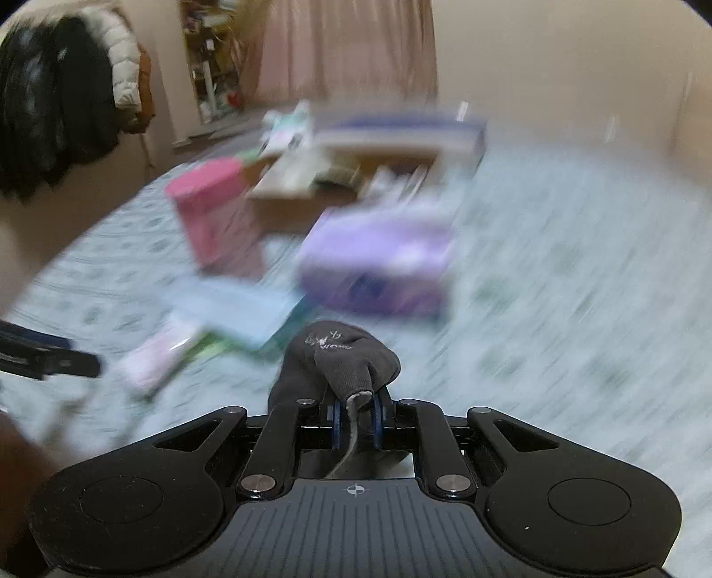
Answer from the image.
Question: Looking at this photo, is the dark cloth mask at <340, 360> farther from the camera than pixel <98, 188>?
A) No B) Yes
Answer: A) No

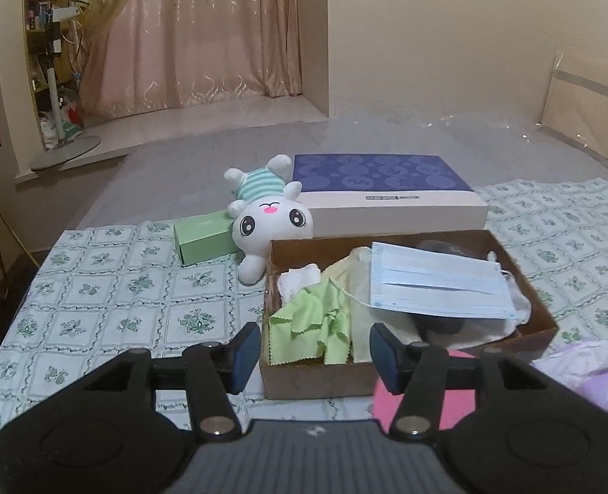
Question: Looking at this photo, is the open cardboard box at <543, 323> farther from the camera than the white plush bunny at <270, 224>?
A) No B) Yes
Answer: A) No

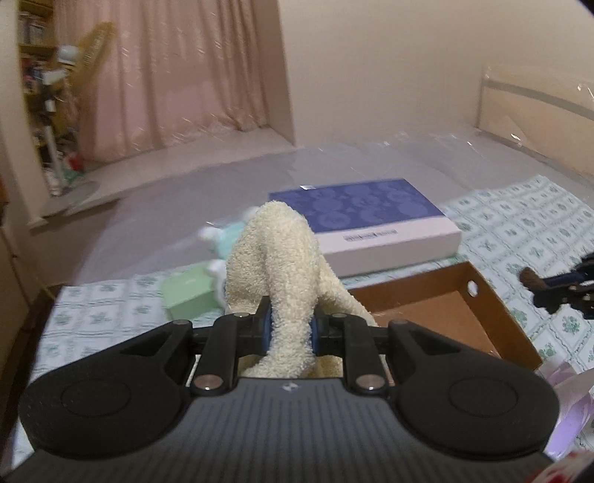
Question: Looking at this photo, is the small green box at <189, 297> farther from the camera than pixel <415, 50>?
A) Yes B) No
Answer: B) No

